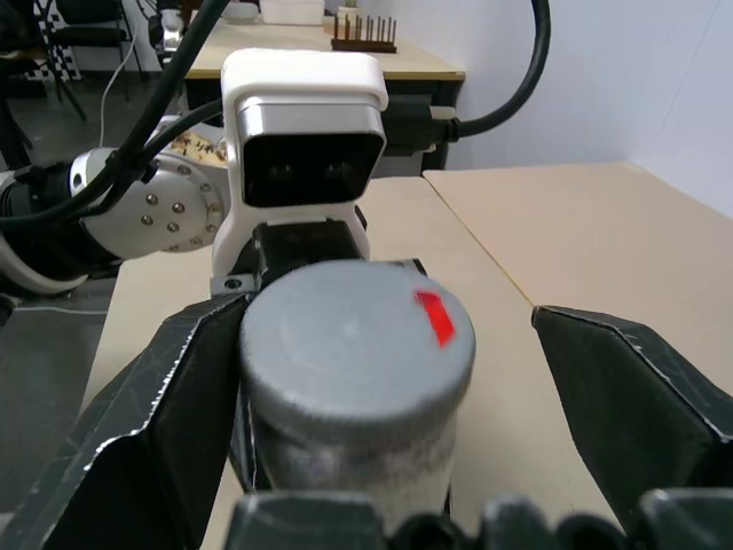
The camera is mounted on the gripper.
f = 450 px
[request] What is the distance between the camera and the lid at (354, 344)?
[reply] about 0.085m
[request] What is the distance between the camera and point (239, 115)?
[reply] about 0.123m
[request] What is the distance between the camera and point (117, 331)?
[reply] about 0.368m
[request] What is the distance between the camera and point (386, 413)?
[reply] about 0.074m
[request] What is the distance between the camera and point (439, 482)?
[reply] about 0.092m
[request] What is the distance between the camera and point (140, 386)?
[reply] about 0.062m
